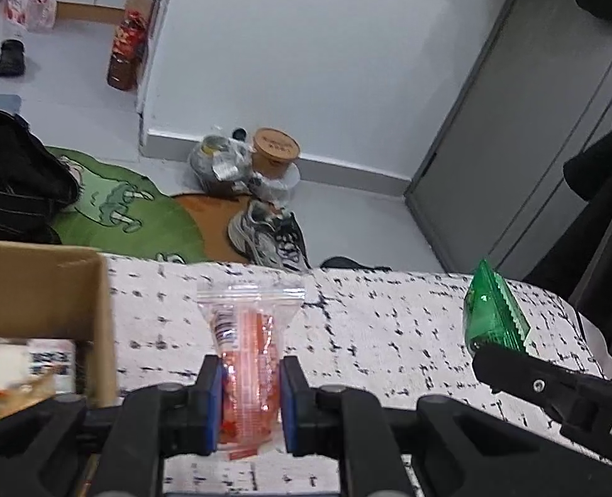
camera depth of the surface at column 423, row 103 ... 144.1 cm
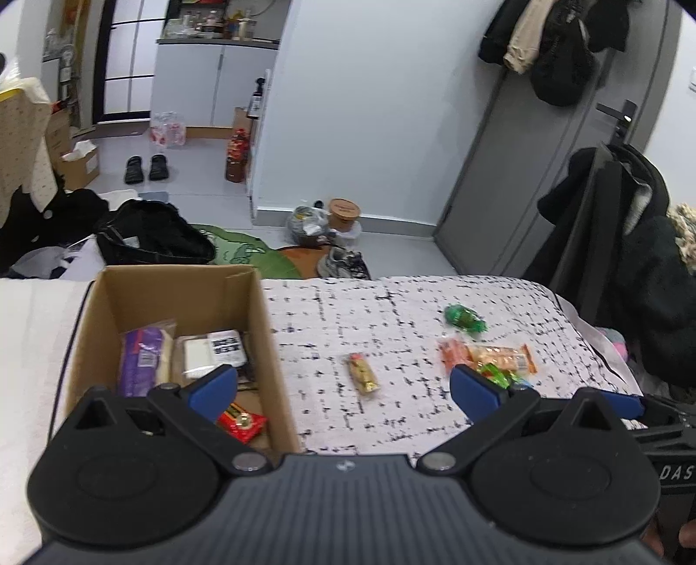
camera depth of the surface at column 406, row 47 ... 98.4 cm
